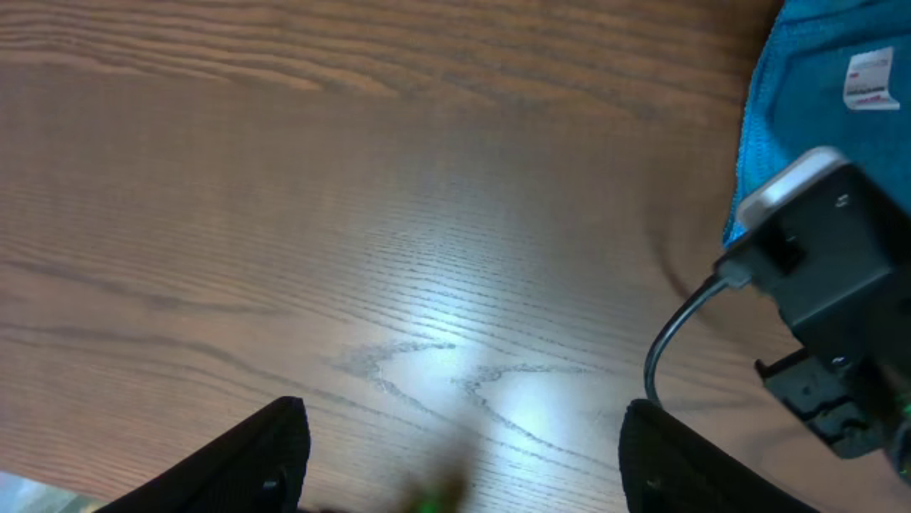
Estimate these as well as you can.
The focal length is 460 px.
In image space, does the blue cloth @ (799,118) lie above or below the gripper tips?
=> above
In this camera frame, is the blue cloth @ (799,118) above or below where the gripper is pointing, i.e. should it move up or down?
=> up
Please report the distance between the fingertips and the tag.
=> 31.3 cm
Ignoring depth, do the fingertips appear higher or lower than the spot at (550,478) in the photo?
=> higher
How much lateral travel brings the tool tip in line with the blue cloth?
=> right 20.4 cm
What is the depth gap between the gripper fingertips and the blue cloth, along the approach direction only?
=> 21.3 cm
